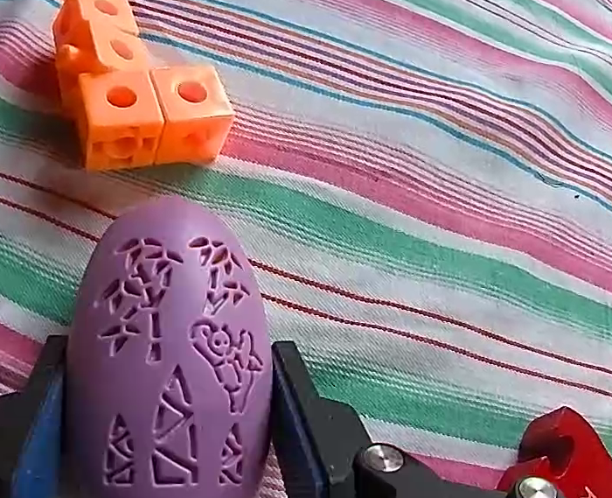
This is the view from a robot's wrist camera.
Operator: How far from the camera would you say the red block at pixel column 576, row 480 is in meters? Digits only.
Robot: 0.120
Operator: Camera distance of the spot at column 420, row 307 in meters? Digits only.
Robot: 0.148
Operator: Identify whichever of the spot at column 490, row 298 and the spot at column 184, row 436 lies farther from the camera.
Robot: spot at column 490, row 298
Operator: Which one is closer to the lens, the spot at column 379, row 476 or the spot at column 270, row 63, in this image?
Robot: spot at column 379, row 476
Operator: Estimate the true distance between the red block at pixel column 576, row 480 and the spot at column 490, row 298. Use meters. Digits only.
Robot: 0.061
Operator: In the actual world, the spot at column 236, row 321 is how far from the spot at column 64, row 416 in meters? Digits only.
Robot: 0.040
